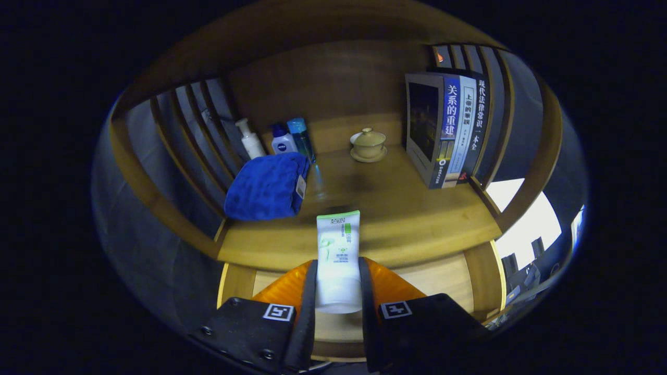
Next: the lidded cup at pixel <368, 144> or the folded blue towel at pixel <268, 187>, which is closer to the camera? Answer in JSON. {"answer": "folded blue towel"}
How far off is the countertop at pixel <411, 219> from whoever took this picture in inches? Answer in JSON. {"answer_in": 10.6}
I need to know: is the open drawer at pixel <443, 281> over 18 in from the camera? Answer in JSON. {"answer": false}
